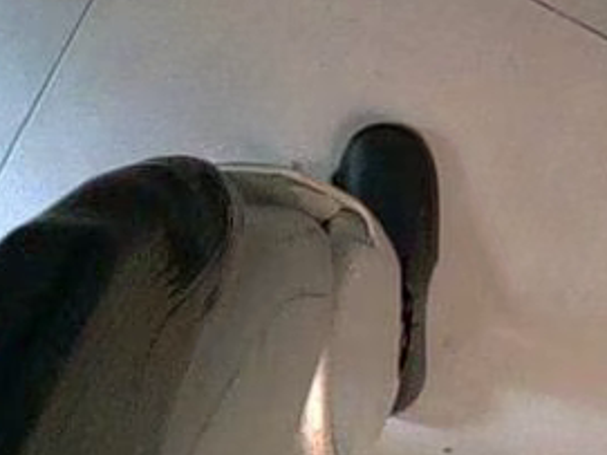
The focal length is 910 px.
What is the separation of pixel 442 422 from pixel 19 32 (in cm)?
41.2

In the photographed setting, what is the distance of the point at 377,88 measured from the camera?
2.068 feet

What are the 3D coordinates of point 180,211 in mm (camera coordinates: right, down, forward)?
(-11, -2, 90)

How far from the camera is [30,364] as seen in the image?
71 millimetres

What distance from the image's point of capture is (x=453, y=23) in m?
0.612

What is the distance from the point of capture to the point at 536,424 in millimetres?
640

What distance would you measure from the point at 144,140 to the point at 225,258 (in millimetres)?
578

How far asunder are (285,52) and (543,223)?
8.53 inches

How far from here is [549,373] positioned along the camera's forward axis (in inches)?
24.93

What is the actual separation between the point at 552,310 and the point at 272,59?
0.264 m

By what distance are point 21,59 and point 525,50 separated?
36.3cm

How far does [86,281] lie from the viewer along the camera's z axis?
7.5 cm

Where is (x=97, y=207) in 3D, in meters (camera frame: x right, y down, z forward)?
(-0.018, -0.002, 0.088)

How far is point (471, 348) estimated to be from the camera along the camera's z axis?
644mm

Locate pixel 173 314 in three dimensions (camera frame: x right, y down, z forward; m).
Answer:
(-0.012, 0.008, 0.093)

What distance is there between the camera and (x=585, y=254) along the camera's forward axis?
615mm

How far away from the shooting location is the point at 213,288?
0.108 meters

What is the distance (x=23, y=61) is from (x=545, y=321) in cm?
41.7
